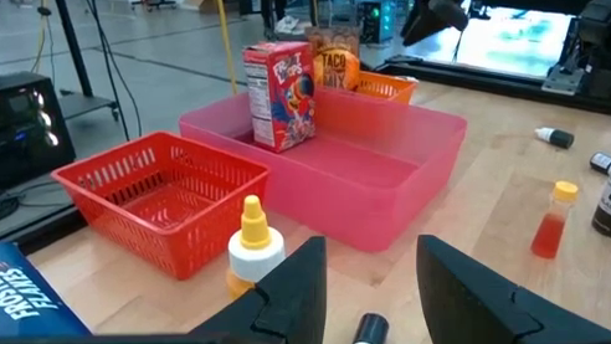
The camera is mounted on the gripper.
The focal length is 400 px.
**Question:** What depth does the camera see the point at [566, 176] at (mm)? Just the number.
**Answer:** 430

**Question:** Are the camera and the point at [0, 183] separated by more than 4000 millimeters?
**Answer:** nope

**Question:** Looking from the camera, how much further away is the point at [167, 81] than the point at [453, 334] (mm)? Just the number.
**Answer:** 3402

